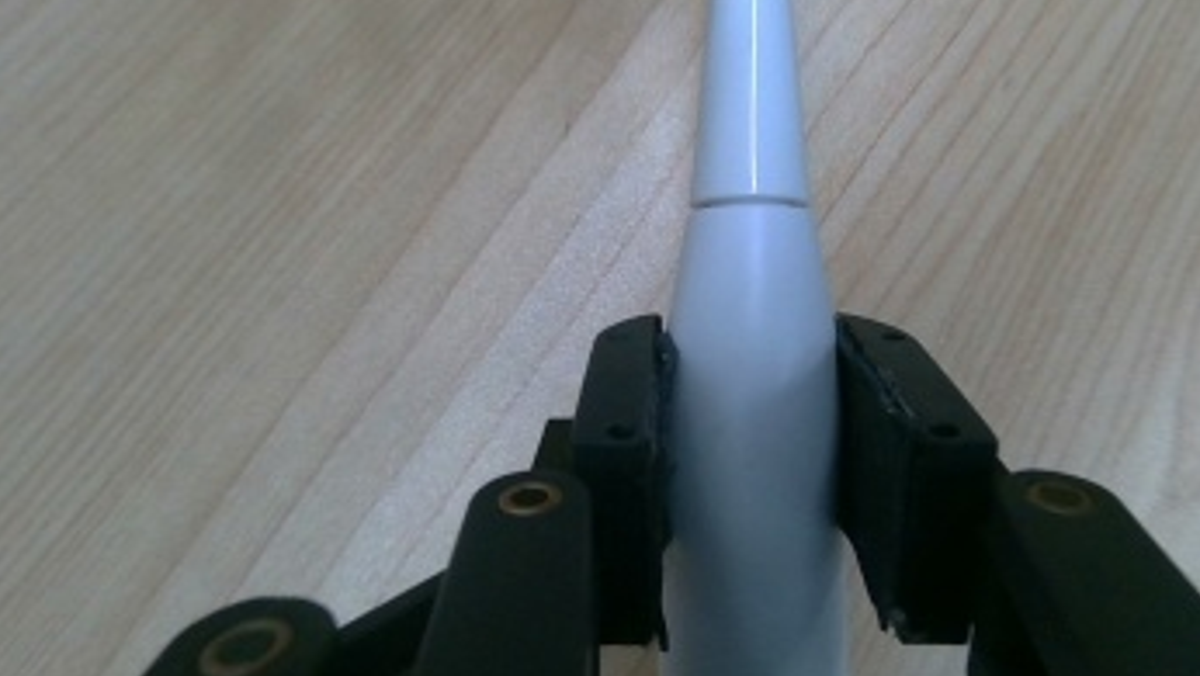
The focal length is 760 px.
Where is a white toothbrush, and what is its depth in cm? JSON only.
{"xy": [750, 390], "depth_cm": 9.1}
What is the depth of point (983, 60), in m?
0.132
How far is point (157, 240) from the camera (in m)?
0.125
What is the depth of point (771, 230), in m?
0.095
